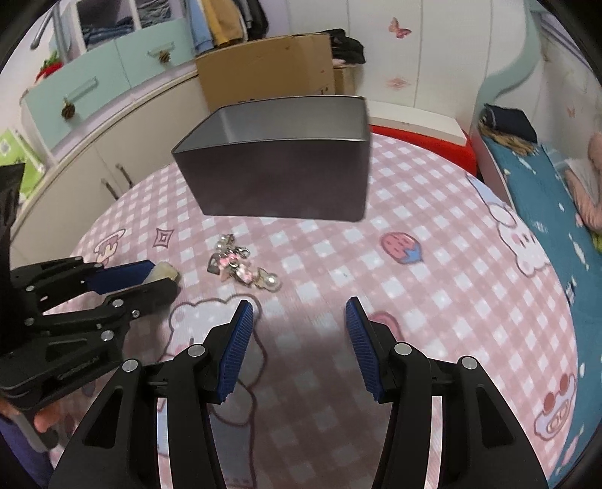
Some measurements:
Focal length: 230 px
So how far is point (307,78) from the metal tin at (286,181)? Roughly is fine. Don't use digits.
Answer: sixty-eight centimetres
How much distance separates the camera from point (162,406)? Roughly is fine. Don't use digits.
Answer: ten centimetres
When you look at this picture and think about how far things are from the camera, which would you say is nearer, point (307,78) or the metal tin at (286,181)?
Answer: the metal tin at (286,181)
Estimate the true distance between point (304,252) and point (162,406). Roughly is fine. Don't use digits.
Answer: fourteen centimetres
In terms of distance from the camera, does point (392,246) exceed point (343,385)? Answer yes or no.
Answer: yes
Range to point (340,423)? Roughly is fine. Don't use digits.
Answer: nine centimetres
